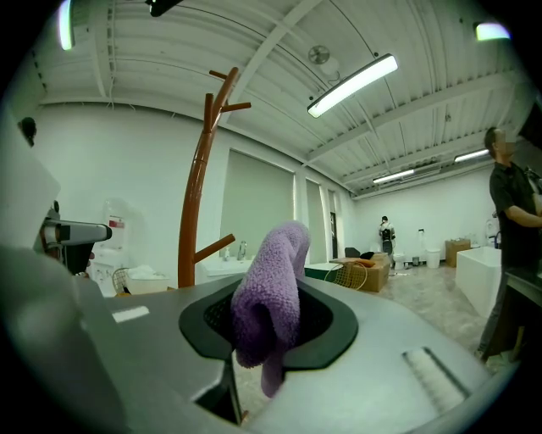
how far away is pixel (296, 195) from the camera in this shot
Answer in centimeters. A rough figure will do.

Approx. 257cm

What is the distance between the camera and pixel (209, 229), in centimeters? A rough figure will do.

Approx. 145cm

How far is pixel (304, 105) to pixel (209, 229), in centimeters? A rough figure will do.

Approx. 209cm

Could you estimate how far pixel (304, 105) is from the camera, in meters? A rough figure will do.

Approx. 1.45m

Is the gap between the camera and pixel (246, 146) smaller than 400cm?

Yep

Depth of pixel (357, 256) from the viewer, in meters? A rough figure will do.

Approx. 2.54m

